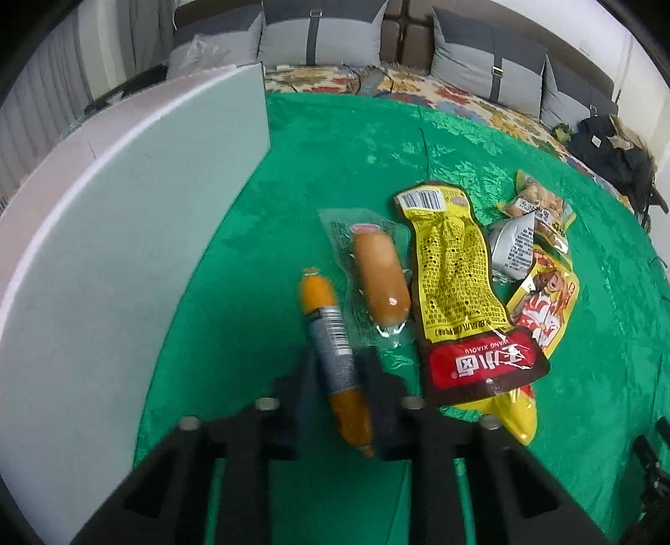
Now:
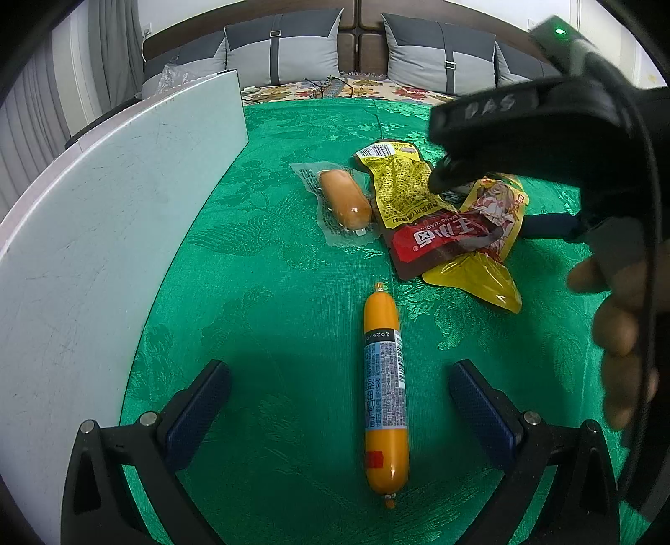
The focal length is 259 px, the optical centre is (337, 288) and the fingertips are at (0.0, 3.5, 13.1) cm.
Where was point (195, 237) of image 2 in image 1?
[196, 294]
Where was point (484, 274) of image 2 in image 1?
[513, 409]
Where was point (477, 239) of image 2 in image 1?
[520, 374]
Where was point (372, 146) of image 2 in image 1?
[418, 191]
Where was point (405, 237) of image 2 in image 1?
[446, 359]
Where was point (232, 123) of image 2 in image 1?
[251, 131]
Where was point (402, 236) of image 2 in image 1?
[442, 356]
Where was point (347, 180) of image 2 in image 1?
[388, 256]
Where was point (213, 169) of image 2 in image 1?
[225, 194]
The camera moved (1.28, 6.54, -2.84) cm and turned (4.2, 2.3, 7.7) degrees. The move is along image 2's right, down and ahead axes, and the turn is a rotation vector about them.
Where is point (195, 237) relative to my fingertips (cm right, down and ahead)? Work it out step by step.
In image 1: (196, 294)
Lens distortion: too large to triangulate
Depth ≈ 17.1 cm
Right of the camera ≈ -10.7 cm
Down from the camera ≈ -3.9 cm
Offset = (right, down, depth) - fingertips = (-10.7, -3.9, 17.1) - (0.0, 3.5, 13.1) = (-10.7, -7.4, 4.0) cm
If I closed now, would that point be between the fingertips? no
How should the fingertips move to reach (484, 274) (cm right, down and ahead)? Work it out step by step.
In image 1: (513, 409)
Lens distortion: too large to triangulate
Depth ≈ 12.9 cm
Right of the camera ≈ 8.2 cm
Down from the camera ≈ -0.8 cm
Offset = (right, down, depth) - fingertips = (8.2, -0.8, 12.9) - (0.0, 3.5, 13.1) = (8.2, -4.3, -0.2) cm
If I closed now, would that point be between the fingertips? no
